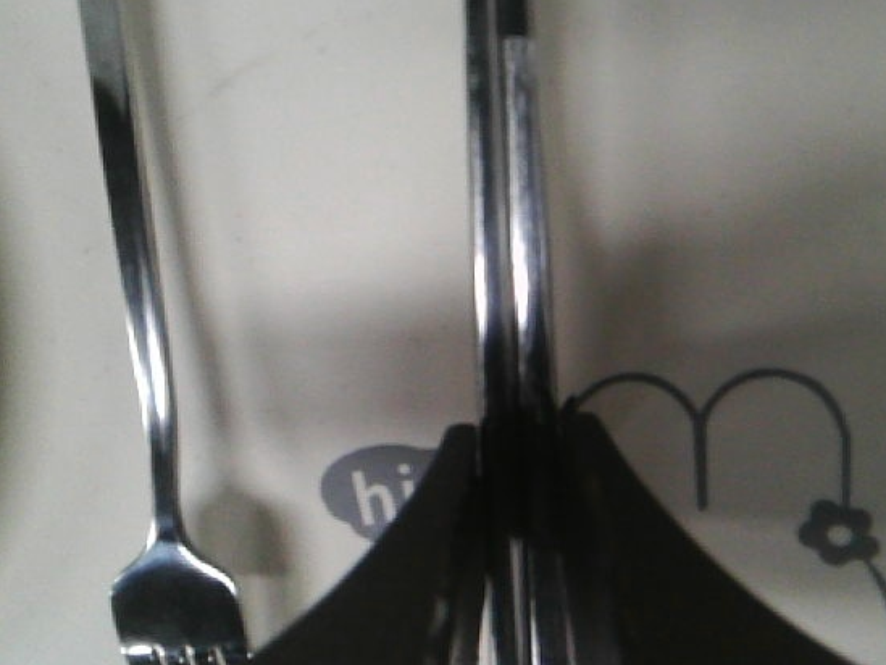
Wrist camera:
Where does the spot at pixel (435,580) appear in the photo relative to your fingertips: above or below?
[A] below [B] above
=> A
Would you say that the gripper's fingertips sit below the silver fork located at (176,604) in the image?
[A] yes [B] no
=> B
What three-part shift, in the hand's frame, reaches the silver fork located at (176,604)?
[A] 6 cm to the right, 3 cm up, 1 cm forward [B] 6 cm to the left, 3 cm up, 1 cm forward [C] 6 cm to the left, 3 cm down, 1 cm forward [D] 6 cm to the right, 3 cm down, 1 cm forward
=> C
